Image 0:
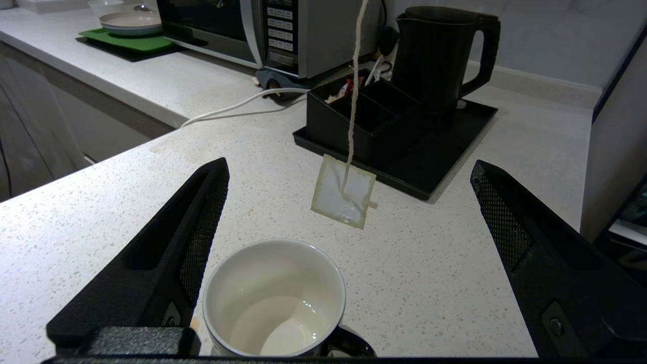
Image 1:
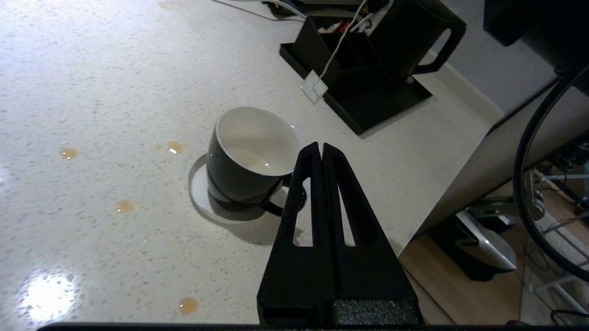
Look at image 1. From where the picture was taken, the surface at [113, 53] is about 16.1 in away.
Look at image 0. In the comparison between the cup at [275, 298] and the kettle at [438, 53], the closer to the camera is the cup.
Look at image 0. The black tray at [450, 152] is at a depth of 20.7 in.
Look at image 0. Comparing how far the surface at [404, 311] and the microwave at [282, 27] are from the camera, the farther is the microwave at [282, 27].
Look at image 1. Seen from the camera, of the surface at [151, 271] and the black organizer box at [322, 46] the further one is the black organizer box at [322, 46].
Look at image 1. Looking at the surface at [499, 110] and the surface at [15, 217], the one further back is the surface at [499, 110].
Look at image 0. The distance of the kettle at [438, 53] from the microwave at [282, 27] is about 12.2 in.
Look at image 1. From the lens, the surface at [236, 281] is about 11.6 in away.
